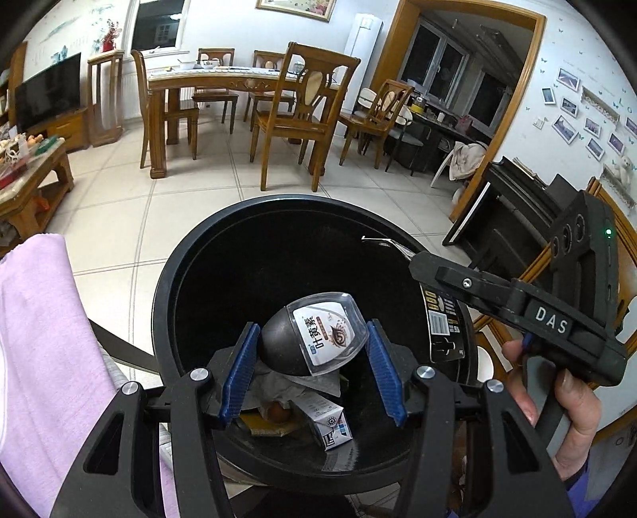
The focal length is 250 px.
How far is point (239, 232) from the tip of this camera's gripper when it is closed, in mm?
127

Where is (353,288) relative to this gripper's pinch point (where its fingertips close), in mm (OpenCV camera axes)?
(49, -8, 164)

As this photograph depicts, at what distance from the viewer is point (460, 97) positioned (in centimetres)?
320.8

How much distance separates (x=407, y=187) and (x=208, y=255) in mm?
2469

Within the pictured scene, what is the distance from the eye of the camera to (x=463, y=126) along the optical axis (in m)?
3.055

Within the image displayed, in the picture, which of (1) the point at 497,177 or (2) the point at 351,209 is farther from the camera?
(1) the point at 497,177

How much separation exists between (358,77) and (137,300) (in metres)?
3.285

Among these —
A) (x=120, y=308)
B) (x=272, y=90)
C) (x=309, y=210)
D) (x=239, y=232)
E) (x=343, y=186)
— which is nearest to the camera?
(x=239, y=232)

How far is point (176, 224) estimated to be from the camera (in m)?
1.176

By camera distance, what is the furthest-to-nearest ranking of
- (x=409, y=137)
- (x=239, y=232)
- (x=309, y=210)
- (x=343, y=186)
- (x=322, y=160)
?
(x=409, y=137)
(x=343, y=186)
(x=322, y=160)
(x=309, y=210)
(x=239, y=232)

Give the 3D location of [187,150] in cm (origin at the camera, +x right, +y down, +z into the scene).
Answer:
(-109.9, -101.5, 178.2)

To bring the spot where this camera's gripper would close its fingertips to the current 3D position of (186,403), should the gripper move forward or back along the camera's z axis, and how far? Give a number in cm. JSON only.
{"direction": "back", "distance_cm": 7.2}

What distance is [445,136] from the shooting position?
247.4 centimetres

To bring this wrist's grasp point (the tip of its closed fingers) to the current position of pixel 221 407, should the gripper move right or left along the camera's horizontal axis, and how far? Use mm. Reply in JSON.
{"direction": "left", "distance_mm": 28}

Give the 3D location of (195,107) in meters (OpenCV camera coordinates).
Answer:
(-0.969, -1.308, 1.550)

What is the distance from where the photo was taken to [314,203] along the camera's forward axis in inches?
9.88

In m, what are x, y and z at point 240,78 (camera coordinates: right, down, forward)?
(-0.437, -1.130, 1.112)

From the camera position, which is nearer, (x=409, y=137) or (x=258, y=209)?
(x=258, y=209)

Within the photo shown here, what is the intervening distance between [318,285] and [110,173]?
82.37 inches

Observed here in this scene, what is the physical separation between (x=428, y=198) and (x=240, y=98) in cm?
253.5

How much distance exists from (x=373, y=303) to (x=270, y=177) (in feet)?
5.331

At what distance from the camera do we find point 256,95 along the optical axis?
2.117 metres

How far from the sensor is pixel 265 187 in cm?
155.9

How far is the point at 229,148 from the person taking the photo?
1941 mm

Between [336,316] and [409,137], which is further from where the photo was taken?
[409,137]

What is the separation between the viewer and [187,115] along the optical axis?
1.429m

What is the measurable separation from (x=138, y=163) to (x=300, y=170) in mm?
1382
